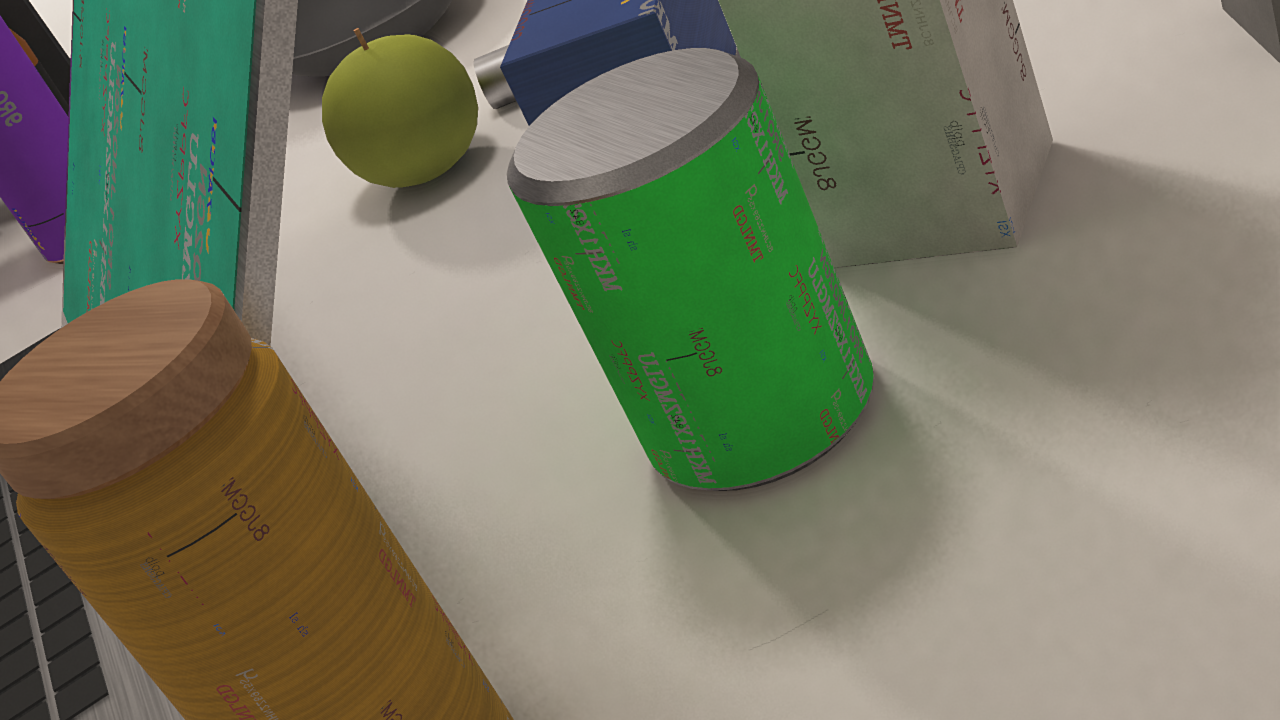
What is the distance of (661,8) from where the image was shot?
1.938 feet

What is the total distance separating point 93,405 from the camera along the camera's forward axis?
30.1 centimetres

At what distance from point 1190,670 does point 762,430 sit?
0.136 metres

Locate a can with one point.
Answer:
[695,268]

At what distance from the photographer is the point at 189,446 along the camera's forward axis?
0.307 metres

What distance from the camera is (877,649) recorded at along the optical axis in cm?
37.6

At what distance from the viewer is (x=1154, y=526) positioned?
372mm

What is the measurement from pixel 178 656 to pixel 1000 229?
0.287 metres

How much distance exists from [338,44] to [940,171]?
1.548 ft

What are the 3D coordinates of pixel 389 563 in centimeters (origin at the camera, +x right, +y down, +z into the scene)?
(-5.7, 4.6, 34.9)

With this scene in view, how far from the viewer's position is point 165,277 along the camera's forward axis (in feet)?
1.606

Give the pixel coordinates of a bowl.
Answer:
(347, 16)

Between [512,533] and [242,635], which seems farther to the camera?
[512,533]

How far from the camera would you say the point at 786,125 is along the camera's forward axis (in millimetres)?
492

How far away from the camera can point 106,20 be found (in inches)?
23.42

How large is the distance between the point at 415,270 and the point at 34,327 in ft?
0.811

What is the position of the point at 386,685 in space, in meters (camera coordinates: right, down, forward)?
(-0.057, 0.073, 0.344)

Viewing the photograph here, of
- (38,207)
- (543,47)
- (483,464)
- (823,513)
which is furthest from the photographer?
(38,207)

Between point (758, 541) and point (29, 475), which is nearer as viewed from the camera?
point (29, 475)
